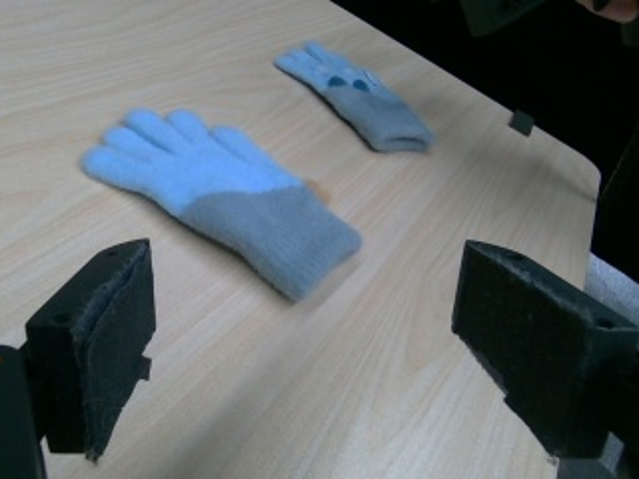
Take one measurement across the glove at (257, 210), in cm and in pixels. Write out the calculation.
Real size: about 13.1 cm
Edge pixels: (119, 126), (341, 261)
Size in the image = sqrt((341 - 119)^2 + (261 - 126)^2) = 260 px
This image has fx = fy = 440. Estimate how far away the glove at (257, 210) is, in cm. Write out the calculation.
Distance from the camera = focal length * real size / size in the image = 440 * 13.1 / 260 = 22.2 cm
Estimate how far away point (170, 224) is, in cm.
19.7
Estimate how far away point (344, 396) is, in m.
0.167
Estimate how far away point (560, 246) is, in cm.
28.8
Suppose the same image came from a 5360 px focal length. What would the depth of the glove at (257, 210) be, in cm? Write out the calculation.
Distance from the camera = focal length * real size / size in the image = 5360 * 13.1 / 260 = 270.1 cm
